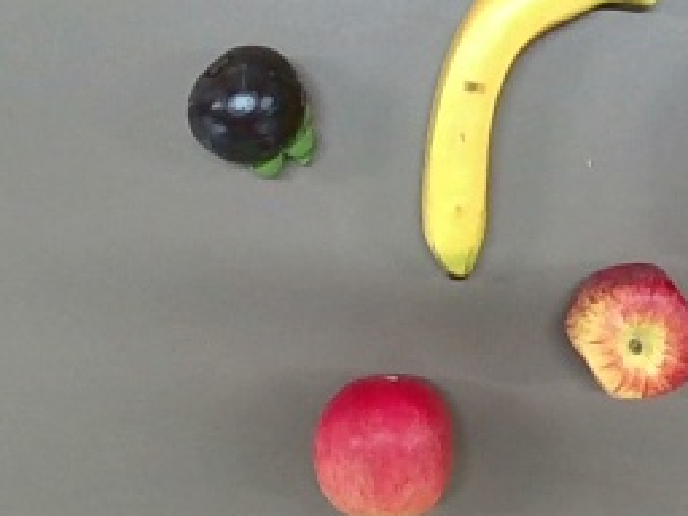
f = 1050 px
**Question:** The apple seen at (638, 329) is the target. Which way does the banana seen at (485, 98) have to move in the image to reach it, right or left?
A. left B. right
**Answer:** B

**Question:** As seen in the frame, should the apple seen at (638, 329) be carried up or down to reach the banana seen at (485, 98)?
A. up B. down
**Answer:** A

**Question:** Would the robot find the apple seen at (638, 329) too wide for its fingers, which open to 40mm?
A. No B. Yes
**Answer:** B

